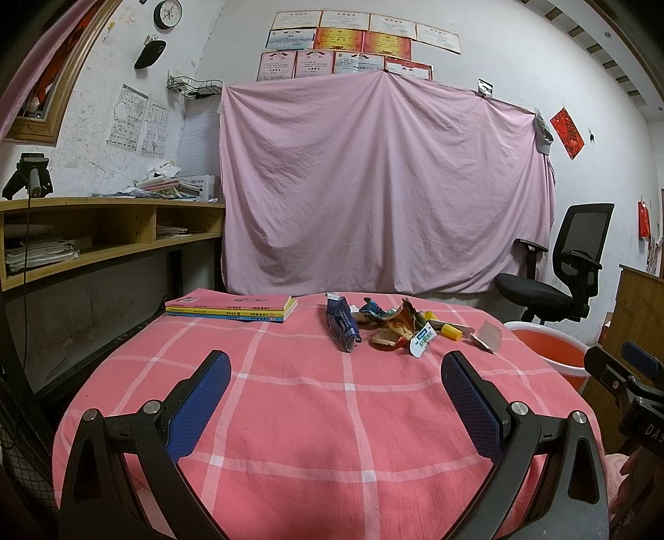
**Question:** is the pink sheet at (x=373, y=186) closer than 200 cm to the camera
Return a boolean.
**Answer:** true

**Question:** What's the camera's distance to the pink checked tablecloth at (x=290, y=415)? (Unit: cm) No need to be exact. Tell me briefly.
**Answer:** The pink checked tablecloth at (x=290, y=415) sits about 18 cm away.

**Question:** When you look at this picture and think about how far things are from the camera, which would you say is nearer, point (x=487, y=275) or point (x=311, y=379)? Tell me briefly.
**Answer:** That's point (x=311, y=379).

